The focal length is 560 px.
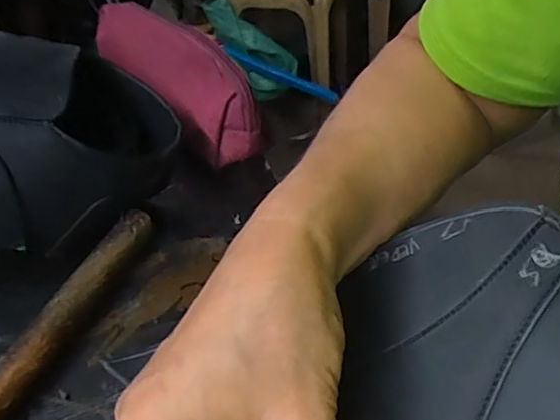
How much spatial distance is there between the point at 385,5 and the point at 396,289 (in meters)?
1.488

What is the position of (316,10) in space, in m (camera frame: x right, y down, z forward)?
(0.092, -0.508, 1.414)

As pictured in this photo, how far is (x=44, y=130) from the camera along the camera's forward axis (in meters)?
0.316

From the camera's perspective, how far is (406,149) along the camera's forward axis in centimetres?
27.1

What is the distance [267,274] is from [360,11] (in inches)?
64.20

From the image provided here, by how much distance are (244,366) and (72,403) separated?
163mm

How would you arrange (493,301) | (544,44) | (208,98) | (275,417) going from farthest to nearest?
(208,98) > (544,44) > (493,301) > (275,417)

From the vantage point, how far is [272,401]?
0.576ft

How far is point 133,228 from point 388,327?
18.4cm

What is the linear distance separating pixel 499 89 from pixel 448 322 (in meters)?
0.129

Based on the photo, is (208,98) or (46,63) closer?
(46,63)

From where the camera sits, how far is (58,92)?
1.078 ft

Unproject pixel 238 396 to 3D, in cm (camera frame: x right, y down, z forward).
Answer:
(-1.3, 5.8, 17.4)

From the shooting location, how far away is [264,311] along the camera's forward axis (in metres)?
0.183

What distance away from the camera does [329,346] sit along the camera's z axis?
187mm

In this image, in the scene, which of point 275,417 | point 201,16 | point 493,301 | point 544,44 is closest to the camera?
point 275,417

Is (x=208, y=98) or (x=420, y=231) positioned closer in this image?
(x=420, y=231)

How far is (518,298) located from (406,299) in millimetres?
49

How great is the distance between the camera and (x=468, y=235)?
9.66 inches

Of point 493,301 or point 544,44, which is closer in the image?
point 493,301

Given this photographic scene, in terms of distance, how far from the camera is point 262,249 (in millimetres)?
202

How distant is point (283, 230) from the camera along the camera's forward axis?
0.673 ft

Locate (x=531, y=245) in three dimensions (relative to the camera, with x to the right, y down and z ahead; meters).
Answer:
(0.102, 0.014, 0.223)
